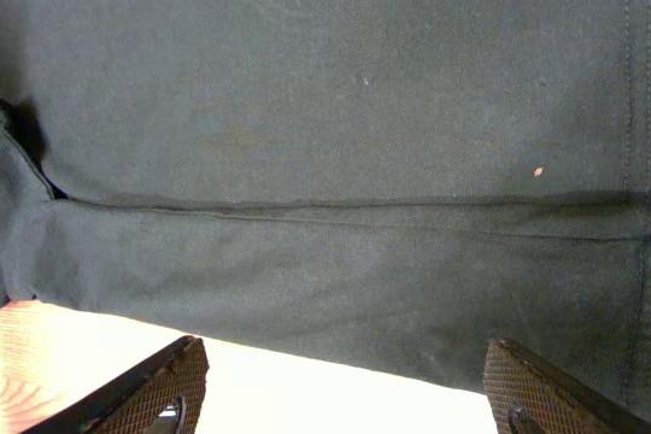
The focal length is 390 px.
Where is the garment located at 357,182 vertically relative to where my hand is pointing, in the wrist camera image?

0.4 cm up

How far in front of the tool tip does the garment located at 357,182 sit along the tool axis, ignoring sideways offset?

Around 11.6 cm

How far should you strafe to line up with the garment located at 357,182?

0.6 cm right

